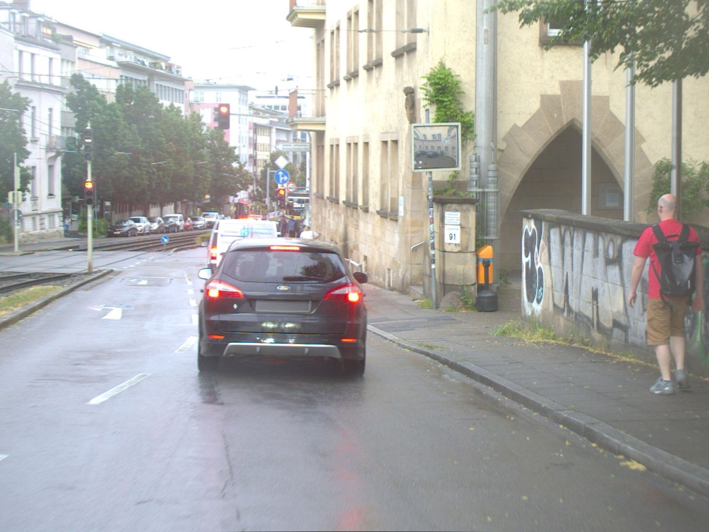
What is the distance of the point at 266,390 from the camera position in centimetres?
1532

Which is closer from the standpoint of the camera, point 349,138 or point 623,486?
point 623,486

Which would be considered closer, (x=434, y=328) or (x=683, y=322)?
(x=683, y=322)

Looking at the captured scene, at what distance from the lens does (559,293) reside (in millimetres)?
21184

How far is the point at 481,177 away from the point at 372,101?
12.7 metres

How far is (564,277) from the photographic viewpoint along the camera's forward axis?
68.3 feet

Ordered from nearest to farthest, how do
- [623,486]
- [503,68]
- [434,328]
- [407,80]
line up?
[623,486] < [434,328] < [503,68] < [407,80]

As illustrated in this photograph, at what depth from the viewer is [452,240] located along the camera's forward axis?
29.6 meters

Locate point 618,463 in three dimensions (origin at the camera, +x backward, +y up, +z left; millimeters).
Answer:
(-11151, -1442, -1935)

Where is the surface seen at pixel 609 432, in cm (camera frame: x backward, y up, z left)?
(-1214, -132, -204)

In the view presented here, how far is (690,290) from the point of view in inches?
519

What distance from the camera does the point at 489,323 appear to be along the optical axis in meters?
27.4

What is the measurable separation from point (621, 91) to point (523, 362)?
14.0m

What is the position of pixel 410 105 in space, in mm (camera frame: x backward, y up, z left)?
(-35902, 3771, -1313)

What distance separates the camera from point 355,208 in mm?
47847

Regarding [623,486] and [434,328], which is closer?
[623,486]

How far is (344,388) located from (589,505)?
6776 mm

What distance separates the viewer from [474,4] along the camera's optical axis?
101 feet

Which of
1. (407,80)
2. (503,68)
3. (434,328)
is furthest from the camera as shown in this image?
(407,80)

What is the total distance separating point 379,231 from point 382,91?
3.78 metres

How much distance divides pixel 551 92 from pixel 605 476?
20874 mm

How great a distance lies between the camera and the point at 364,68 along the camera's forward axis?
46.2m

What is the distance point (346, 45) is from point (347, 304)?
37.0 m
